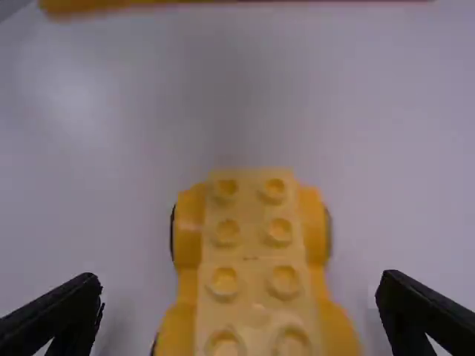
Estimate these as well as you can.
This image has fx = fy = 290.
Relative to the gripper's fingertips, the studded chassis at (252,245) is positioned 0.1 inches to the right, 0.6 inches up and 0.1 inches forward.
